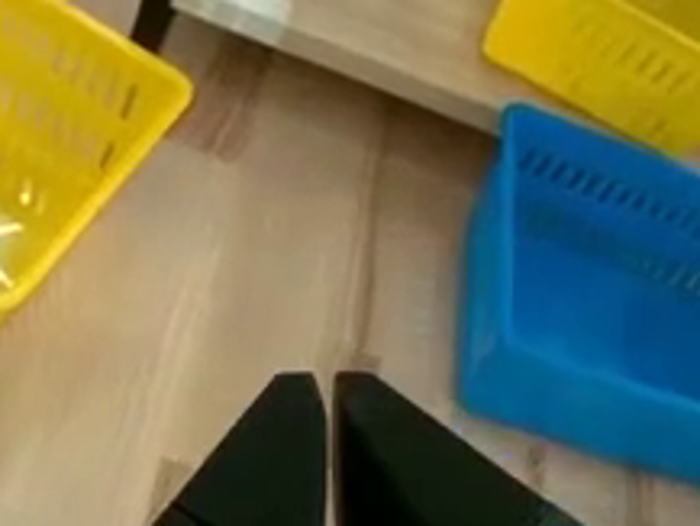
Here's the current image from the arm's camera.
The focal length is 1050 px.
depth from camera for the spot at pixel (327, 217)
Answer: Somewhere near 39.9 cm.
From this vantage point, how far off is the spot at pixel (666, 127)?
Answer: Depth: 43.1 cm.
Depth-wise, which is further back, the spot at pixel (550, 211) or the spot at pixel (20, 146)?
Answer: The spot at pixel (550, 211) is more distant.
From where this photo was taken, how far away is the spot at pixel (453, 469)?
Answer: Maybe 8.3 cm.
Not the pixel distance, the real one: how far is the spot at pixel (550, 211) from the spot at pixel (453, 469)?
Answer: Estimated: 34.8 cm.
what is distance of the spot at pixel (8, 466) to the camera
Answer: Close to 29.6 cm.
